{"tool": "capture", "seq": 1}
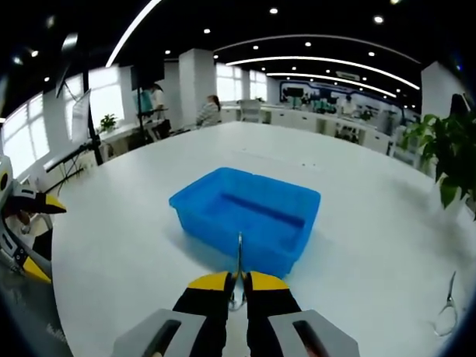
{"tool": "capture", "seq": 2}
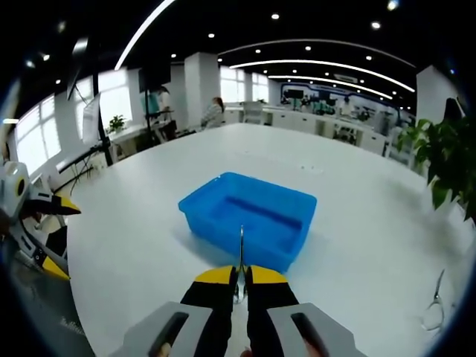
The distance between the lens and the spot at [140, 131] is 1.63m.
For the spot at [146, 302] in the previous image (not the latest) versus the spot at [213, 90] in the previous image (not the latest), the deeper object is the spot at [213, 90] in the previous image (not the latest).
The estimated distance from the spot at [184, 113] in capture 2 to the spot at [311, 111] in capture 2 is 4.11m.
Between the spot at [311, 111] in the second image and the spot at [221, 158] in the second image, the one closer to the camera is the spot at [221, 158] in the second image.
